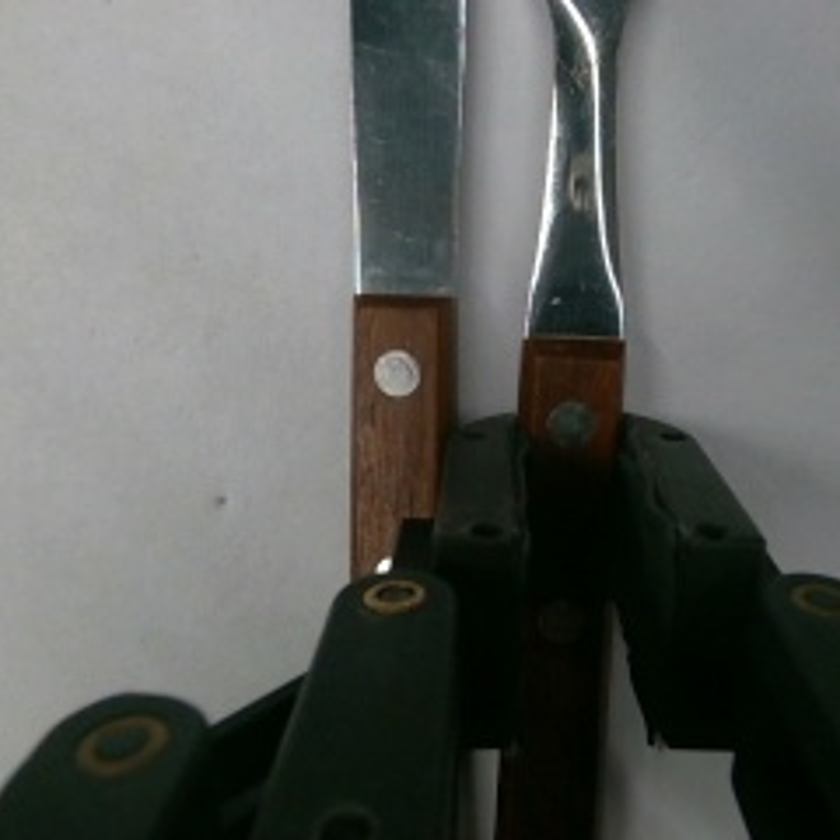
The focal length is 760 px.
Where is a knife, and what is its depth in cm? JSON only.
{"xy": [425, 131], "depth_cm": 9.5}
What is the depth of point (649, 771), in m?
0.10
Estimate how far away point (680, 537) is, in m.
0.07
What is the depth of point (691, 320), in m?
0.10
